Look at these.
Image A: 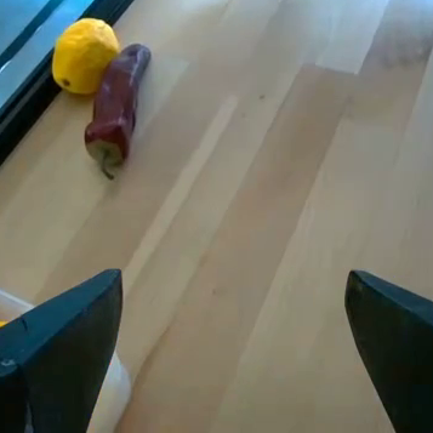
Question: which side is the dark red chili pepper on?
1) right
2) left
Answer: 2) left

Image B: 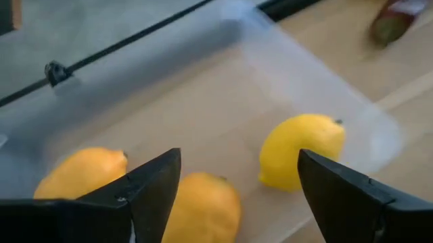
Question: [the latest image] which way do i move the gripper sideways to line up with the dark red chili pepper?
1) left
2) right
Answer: 2) right

